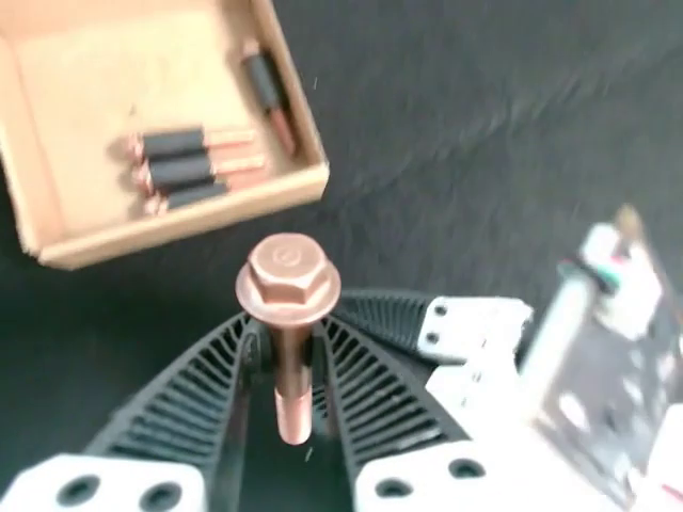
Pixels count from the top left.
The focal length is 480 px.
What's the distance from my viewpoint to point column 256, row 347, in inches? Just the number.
4.7
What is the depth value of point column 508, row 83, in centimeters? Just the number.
32.1
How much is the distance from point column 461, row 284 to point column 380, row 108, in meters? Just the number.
0.121
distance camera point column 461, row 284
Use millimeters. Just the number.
296
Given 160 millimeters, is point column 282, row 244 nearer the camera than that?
yes
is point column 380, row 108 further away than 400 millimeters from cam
no
